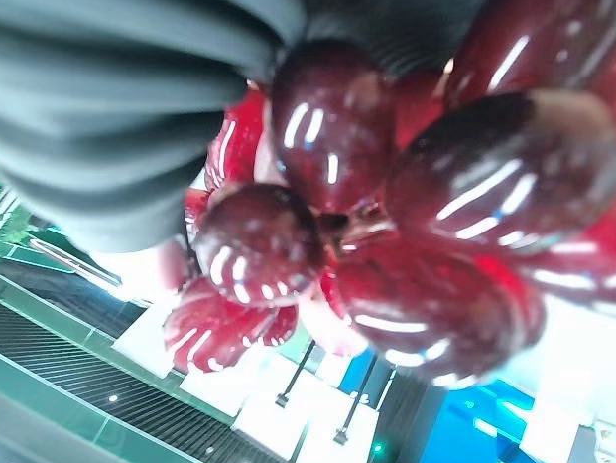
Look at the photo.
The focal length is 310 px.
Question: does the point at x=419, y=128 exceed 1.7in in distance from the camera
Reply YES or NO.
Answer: YES

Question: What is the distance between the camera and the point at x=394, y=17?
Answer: approximately 3.8in

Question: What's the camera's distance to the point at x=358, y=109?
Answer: approximately 2.5in

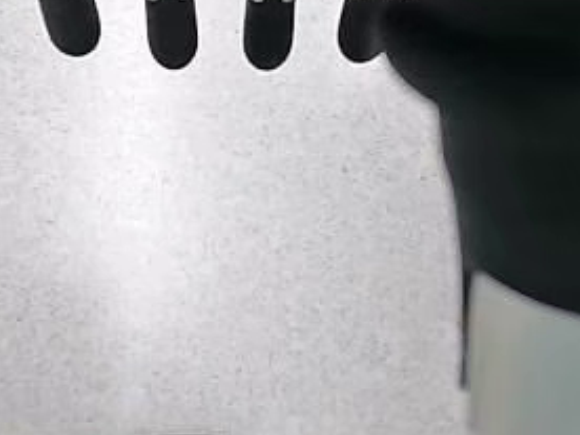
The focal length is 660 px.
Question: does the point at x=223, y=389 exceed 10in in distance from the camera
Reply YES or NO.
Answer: YES

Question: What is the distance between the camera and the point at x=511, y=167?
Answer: approximately 2.6in

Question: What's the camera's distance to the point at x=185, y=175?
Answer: approximately 20.6in

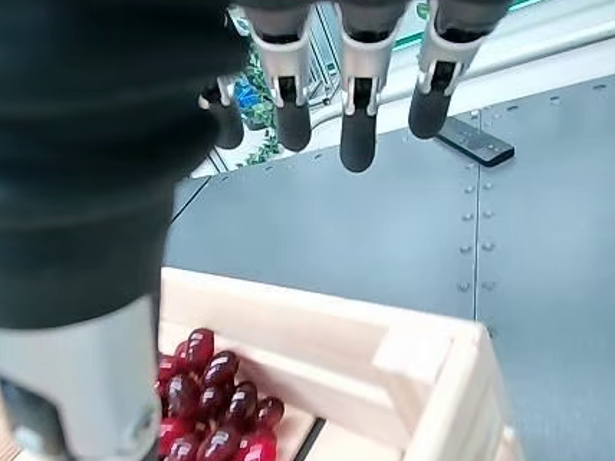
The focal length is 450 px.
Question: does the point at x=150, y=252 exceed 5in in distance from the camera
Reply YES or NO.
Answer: NO

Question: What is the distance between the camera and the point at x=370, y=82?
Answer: approximately 6.7in

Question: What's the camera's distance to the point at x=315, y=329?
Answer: approximately 8.5in

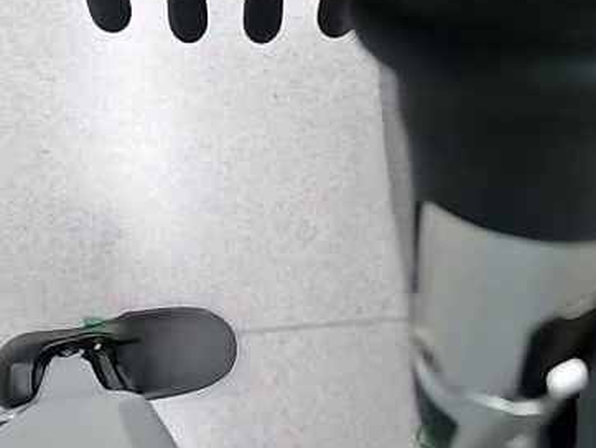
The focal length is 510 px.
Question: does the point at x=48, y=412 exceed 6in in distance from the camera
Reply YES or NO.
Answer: YES

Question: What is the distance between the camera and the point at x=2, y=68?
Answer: approximately 18.4in

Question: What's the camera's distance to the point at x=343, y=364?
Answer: approximately 20.4in

